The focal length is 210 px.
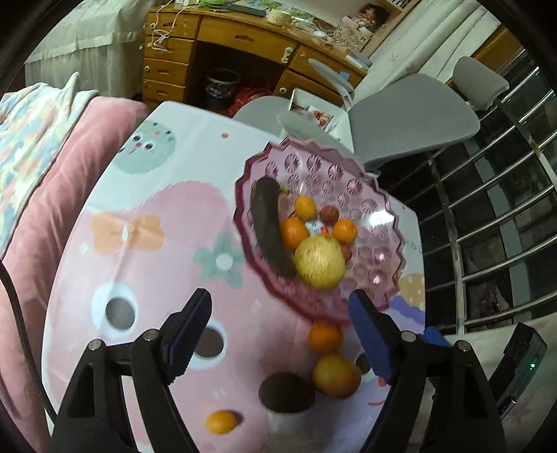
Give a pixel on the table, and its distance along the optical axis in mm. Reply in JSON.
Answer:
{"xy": [166, 216], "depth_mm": 260}

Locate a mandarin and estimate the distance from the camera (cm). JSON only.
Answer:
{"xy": [324, 336], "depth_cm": 24.4}

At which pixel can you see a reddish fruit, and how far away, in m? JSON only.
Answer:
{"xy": [329, 214], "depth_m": 0.330}

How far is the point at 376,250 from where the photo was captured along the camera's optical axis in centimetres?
33.0

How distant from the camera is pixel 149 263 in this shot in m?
0.230

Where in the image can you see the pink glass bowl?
(378,195)

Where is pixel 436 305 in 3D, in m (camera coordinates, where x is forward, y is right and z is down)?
(0.456, 0.445, 0.191)

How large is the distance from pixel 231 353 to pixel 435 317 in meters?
0.544

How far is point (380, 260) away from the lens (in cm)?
31.7

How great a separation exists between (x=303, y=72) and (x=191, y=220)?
956 millimetres

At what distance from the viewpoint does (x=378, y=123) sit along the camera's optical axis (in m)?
0.571

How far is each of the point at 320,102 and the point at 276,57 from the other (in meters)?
0.336

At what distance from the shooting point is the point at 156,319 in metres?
0.210

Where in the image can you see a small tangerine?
(220,421)

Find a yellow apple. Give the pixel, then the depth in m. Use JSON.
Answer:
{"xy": [320, 261], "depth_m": 0.225}

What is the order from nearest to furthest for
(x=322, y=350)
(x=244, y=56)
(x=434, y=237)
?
(x=322, y=350), (x=434, y=237), (x=244, y=56)

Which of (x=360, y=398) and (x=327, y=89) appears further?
(x=327, y=89)

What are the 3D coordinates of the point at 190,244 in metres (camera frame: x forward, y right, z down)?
(0.259, -0.112, 0.011)

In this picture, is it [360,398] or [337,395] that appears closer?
[337,395]

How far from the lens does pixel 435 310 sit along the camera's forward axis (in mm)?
453

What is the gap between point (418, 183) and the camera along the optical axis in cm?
66.5

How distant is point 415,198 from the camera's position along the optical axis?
2.187ft

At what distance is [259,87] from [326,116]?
0.770m
